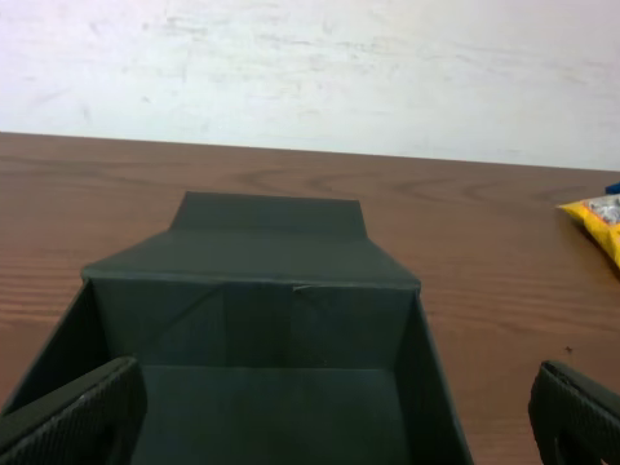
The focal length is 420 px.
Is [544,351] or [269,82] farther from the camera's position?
[269,82]

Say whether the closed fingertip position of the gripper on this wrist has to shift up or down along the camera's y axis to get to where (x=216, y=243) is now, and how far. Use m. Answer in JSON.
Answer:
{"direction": "up", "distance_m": 0.024}

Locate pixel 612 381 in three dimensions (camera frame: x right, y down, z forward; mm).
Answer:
(230, 113, 302)

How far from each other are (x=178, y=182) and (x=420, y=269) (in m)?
0.30

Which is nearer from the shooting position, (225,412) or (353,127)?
(225,412)

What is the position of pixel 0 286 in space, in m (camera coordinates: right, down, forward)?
(-0.245, 0.043, 0.345)

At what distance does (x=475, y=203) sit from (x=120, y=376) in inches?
20.02

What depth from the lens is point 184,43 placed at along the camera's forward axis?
554mm

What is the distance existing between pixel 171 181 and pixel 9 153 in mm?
216

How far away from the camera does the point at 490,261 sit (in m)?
0.42

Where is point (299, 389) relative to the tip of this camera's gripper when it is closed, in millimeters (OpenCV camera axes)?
(-12, 72, 187)

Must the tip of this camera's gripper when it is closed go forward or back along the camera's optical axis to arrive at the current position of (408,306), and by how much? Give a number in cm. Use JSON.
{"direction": "forward", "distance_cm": 17.5}

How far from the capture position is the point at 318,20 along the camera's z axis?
1.787ft

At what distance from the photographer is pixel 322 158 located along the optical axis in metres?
0.60

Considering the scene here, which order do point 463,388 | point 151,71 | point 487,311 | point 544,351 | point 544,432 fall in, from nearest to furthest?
point 544,432
point 463,388
point 544,351
point 487,311
point 151,71

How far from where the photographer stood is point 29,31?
0.54m

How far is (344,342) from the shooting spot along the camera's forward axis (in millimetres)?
284

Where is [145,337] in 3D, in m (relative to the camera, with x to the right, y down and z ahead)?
(-0.106, 0.068, 0.277)

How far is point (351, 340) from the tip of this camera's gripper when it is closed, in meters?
0.19

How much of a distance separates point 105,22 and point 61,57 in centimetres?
7.7

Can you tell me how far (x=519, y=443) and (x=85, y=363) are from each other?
10.59 inches

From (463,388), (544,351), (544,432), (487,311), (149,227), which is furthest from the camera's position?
(149,227)

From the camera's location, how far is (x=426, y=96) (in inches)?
23.54

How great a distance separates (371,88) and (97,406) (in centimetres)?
57.7

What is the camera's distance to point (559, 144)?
2.116 feet

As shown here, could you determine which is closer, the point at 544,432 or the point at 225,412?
the point at 544,432

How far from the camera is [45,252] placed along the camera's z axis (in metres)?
0.38
